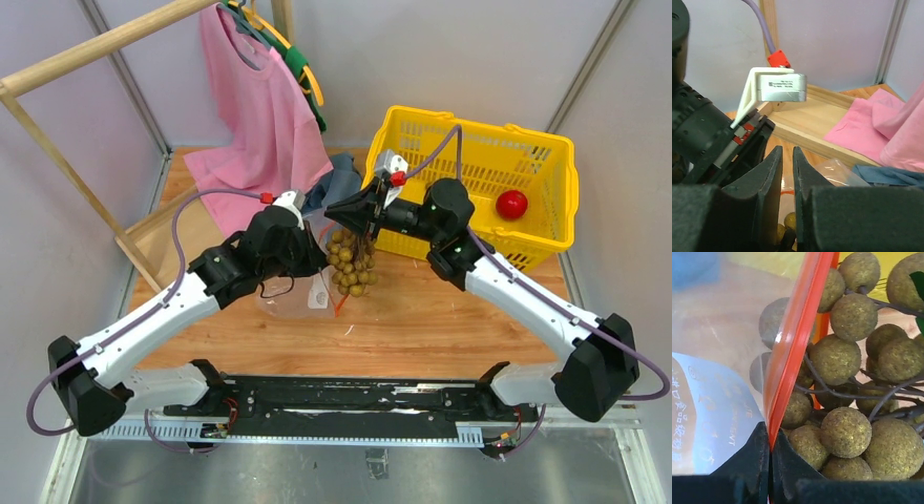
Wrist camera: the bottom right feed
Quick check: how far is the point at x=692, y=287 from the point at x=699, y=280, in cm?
2.3 centimetres
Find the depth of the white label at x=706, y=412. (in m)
0.332 metres
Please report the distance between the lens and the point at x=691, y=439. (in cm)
32.9 centimetres
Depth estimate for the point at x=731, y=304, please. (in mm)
363 millimetres
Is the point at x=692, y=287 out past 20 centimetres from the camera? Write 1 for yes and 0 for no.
1
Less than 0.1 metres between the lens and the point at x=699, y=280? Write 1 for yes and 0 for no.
0
